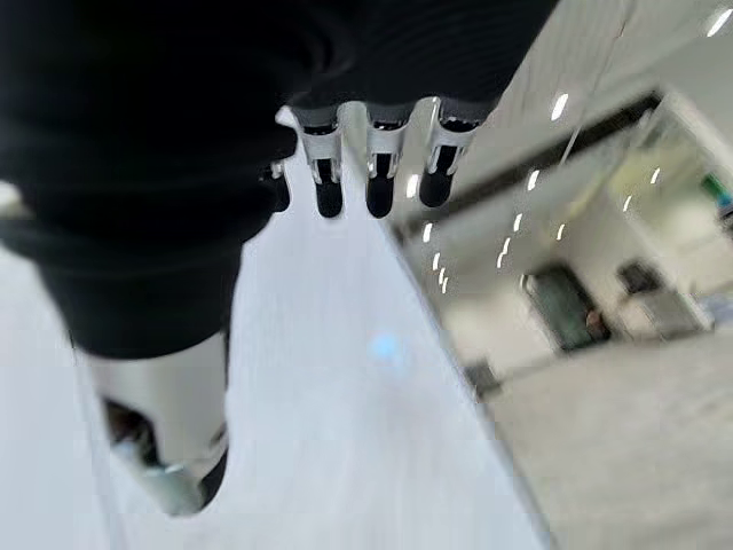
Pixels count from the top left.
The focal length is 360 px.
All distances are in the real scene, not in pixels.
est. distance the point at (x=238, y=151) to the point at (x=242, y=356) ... 552 mm
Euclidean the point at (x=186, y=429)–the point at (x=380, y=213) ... 161 mm
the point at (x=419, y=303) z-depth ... 505 mm
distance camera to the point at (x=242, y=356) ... 568 mm
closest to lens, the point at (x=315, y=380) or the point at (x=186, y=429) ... the point at (x=186, y=429)
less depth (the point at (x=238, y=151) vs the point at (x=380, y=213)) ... the point at (x=238, y=151)
